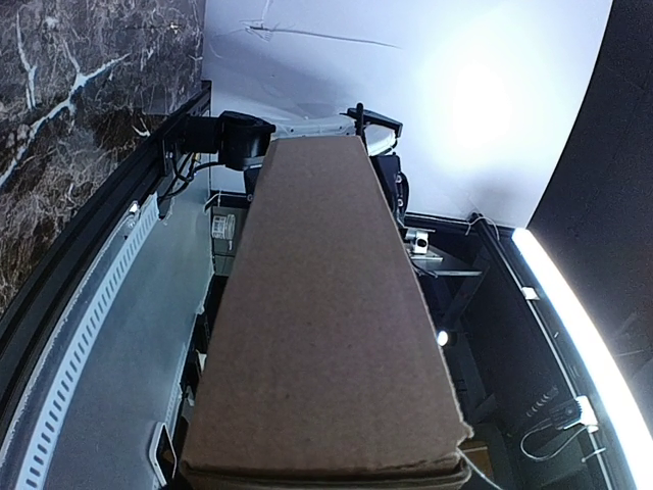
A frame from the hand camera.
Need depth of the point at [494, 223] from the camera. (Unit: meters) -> 0.933 meters
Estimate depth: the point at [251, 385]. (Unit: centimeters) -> 6.7 centimeters
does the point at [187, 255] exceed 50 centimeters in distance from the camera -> Yes
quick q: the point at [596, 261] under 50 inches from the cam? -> No
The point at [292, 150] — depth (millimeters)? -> 180 millimeters
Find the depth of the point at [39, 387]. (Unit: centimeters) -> 20.3 centimeters
